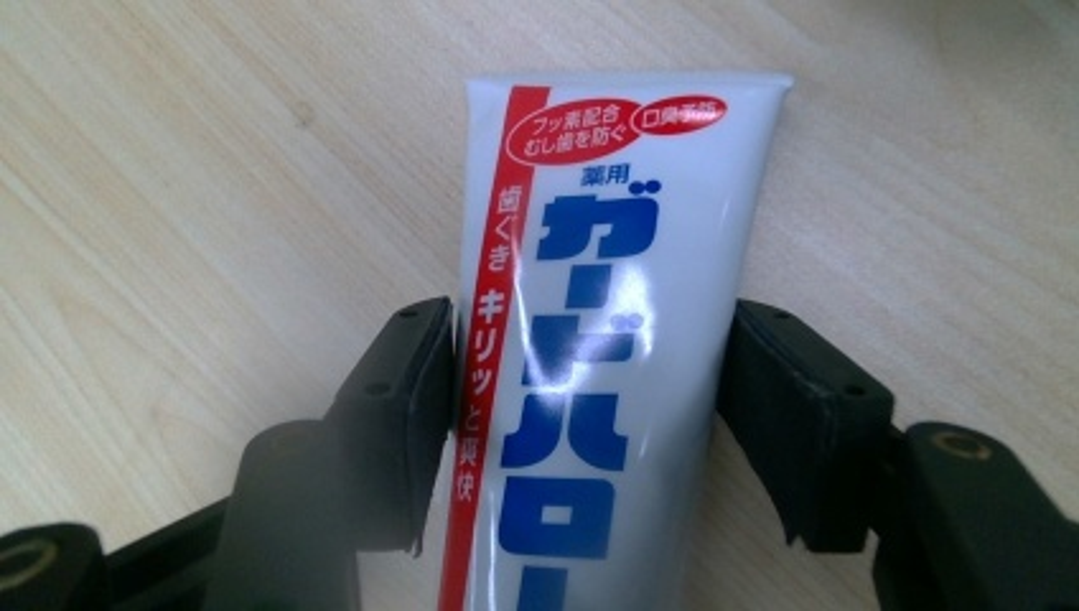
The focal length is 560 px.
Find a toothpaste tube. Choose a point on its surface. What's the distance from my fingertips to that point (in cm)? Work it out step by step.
Where the fingertips would meet: at (582, 337), depth ≈ 11.2 cm
Toothpaste tube: at (617, 159), depth ≈ 8.1 cm
Ahead = object depth − fingertip depth = 8.1 − 11.2 = -3.1 cm
Right of the fingertips ≈ 0.3 cm
Down from the fingertips ≈ -2.8 cm
Distance = √(ahead² + right² + down²) = √((-3.1)² + 0.3² + (-2.8)²) = 4.2 cm
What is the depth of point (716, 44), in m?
0.110
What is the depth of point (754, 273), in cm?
11.0
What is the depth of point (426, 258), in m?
0.121
